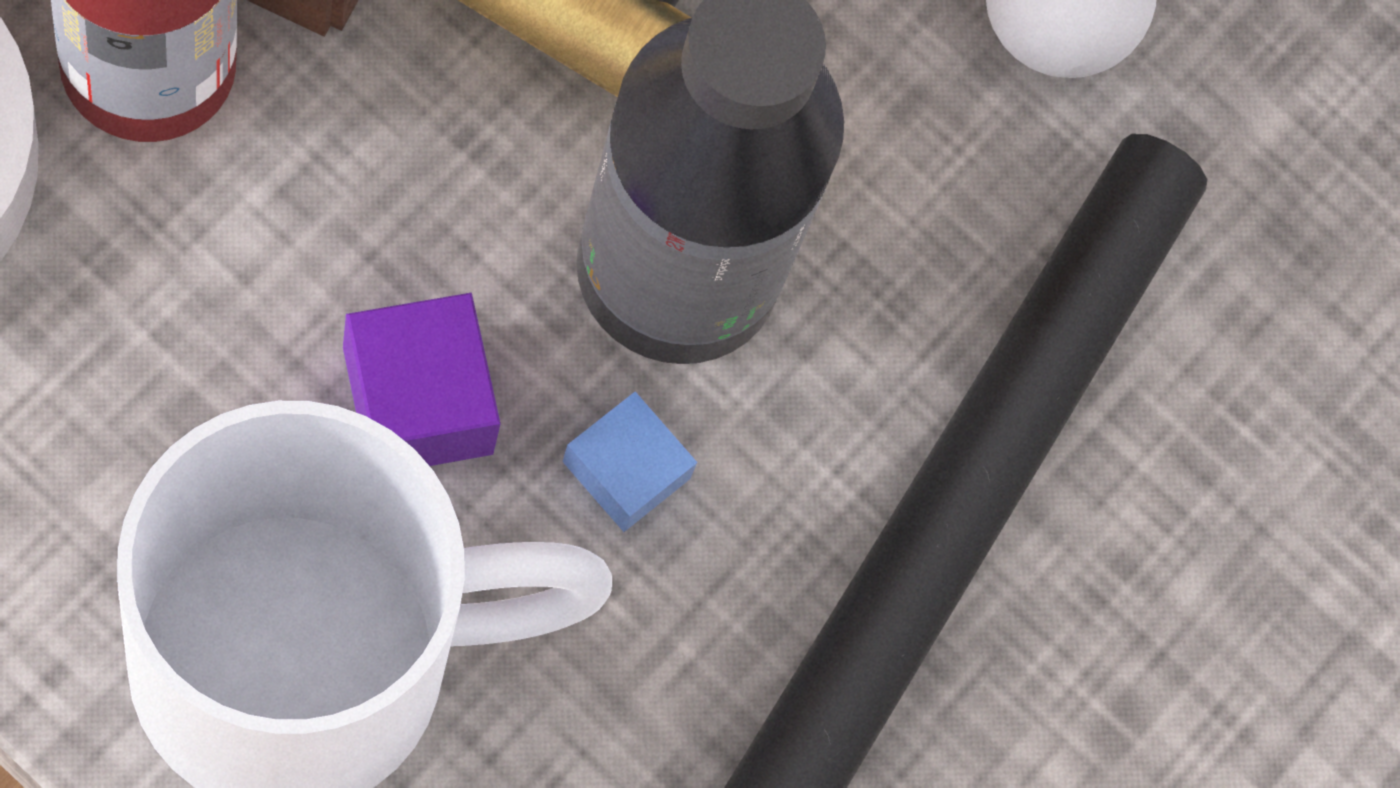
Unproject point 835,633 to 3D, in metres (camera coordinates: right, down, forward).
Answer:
(0.033, 0.057, 0.844)

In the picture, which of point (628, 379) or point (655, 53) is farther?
point (628, 379)

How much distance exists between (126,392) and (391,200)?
0.083m

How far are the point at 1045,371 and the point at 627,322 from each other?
10.4cm

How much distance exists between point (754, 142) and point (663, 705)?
156mm

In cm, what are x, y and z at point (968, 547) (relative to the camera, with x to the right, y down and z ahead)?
(6.5, 3.7, 85.3)

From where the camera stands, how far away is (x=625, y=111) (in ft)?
2.601

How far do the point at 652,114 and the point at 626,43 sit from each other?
0.101 metres

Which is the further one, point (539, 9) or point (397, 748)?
point (539, 9)

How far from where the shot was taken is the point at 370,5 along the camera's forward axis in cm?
90.3

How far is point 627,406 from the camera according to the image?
2.831 ft

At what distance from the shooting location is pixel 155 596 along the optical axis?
84.3 centimetres

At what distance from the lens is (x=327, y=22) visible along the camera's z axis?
89.3 centimetres

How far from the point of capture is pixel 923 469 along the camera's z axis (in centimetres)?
86.4

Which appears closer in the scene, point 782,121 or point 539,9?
point 782,121

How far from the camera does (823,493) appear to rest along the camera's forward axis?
2.877ft

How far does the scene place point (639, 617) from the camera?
33.90 inches
